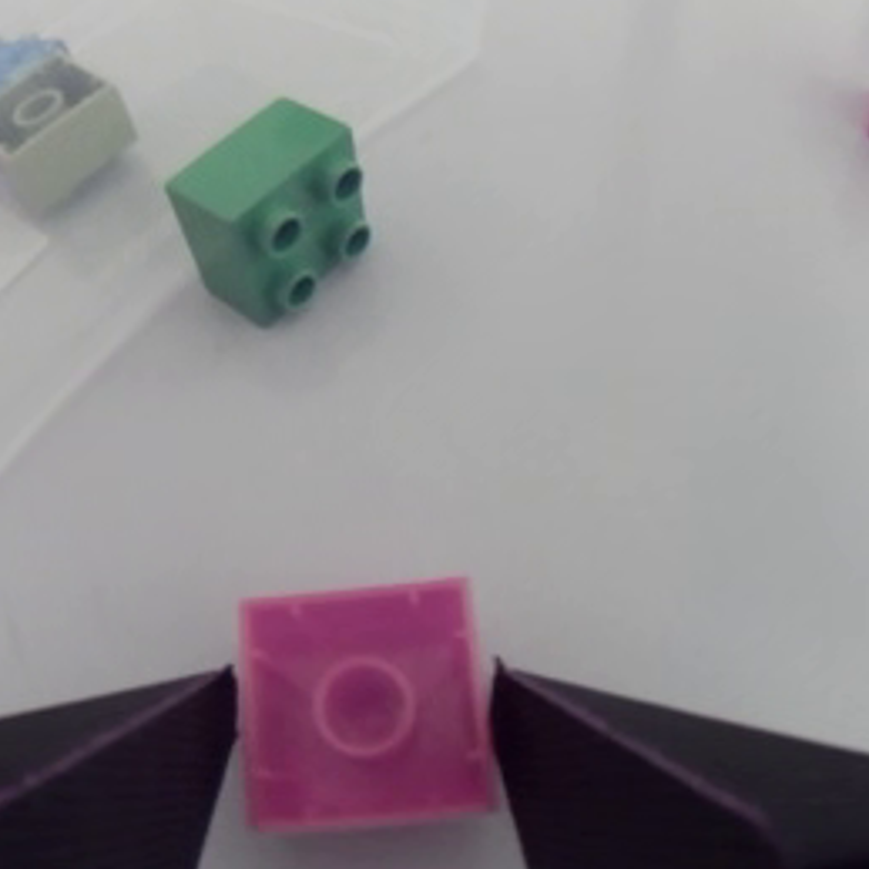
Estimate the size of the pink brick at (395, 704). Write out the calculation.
Actual size: about 3.2 cm
Opposite edges: (238, 721), (481, 695)
Apparent size = sqrt((481 - 238)^2 + (721 - 695)^2) = 244 px
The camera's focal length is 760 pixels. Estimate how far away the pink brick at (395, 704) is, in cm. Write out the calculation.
Depth = focal length * actual size / apparent size = 760 * 3.2 / 244 = 10.0 cm
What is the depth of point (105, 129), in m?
0.165
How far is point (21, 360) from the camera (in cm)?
15.4
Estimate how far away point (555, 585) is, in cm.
12.2
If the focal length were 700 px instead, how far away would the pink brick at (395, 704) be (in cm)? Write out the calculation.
Depth = focal length * actual size / apparent size = 700 * 3.2 / 244 = 9.2 cm
